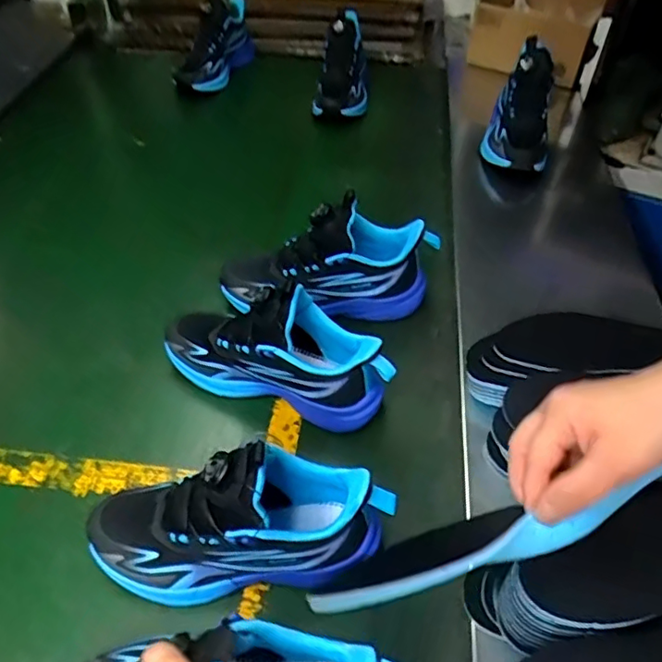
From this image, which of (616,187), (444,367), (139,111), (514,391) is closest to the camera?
(514,391)

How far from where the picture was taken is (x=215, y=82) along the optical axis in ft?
3.937

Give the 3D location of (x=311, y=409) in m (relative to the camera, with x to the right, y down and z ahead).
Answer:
(-0.020, 0.079, 0.581)

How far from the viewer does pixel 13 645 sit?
0.456 meters

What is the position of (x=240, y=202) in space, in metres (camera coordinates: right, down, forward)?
(-0.244, -0.347, 1.553)

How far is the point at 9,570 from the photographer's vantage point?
488 mm

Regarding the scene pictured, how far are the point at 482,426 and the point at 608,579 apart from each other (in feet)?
0.737

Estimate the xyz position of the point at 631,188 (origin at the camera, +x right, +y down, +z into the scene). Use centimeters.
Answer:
(65.4, -31.1, 124.9)

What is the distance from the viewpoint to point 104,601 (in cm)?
47.3

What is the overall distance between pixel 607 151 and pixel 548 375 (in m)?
0.943

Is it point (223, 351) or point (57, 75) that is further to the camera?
point (57, 75)

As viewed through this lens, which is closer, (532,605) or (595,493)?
(595,493)

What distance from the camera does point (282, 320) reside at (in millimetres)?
518

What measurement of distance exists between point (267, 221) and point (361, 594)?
133.2cm

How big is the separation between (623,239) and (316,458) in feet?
3.492

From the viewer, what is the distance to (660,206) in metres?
1.255

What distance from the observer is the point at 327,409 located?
571 mm

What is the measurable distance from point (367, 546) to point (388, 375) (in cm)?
15.0

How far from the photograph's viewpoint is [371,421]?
0.591 meters

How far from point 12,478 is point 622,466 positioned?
21.15 inches

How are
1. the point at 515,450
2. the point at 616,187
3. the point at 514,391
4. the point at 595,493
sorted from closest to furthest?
the point at 595,493
the point at 515,450
the point at 514,391
the point at 616,187

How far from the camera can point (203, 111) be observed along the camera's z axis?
4.373 ft

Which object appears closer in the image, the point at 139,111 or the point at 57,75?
the point at 57,75
